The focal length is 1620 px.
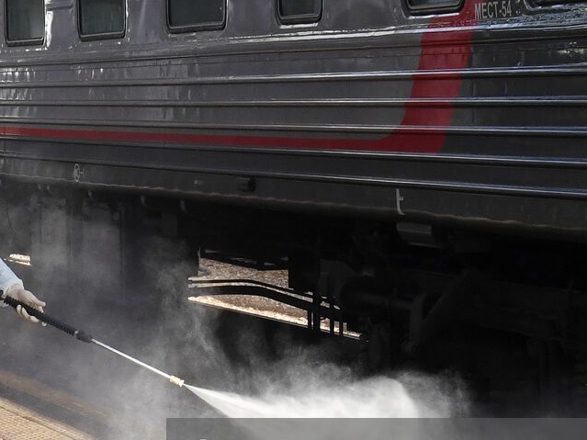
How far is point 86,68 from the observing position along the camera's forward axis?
10.3 metres

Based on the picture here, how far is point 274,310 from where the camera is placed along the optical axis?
33.2 ft

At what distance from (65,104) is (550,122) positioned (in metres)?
4.67

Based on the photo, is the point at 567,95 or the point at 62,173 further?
the point at 62,173

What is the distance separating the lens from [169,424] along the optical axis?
6.22 m

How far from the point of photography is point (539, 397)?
7.46 metres

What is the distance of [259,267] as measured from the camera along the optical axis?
9993 mm

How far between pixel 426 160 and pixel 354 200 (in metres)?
0.65

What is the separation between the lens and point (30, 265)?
12.6 meters

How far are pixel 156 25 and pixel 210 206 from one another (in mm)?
1205

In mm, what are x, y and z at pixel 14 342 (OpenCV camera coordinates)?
(-1903, 835, 10970)

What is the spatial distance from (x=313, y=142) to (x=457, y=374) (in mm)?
1342

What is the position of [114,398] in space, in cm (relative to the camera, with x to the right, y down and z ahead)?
(-99, 99, 895)

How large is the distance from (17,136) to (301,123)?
3.67 m

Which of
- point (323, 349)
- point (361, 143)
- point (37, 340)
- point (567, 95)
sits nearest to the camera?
point (567, 95)

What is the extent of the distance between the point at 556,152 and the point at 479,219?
0.58 meters

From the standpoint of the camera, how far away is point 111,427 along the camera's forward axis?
26.5 ft

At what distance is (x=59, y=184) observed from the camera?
35.4 ft

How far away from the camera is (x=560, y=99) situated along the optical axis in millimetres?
6549

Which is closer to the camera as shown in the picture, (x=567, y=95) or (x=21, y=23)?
(x=567, y=95)

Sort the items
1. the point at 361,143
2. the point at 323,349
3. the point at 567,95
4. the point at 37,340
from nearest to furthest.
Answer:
the point at 567,95, the point at 361,143, the point at 323,349, the point at 37,340

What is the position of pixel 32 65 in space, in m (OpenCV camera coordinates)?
(-1.77, -1.05, 10.93)

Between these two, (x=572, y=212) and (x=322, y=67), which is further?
(x=322, y=67)
